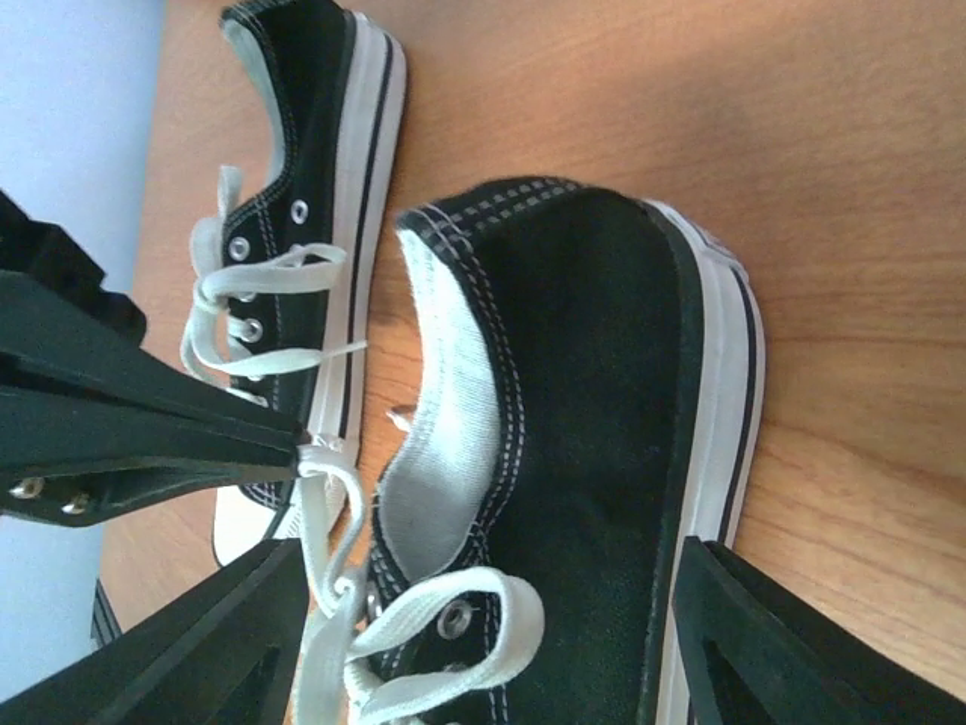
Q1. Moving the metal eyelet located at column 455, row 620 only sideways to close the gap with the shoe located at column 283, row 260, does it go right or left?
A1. left

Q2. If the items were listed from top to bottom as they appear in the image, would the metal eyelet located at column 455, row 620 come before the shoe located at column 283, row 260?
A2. no

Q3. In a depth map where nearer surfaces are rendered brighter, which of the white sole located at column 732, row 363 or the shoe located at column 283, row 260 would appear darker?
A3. the shoe

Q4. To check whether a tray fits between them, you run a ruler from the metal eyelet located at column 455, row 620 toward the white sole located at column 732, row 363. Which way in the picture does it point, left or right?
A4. right

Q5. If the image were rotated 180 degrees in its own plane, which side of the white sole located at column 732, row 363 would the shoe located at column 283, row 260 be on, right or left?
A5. right

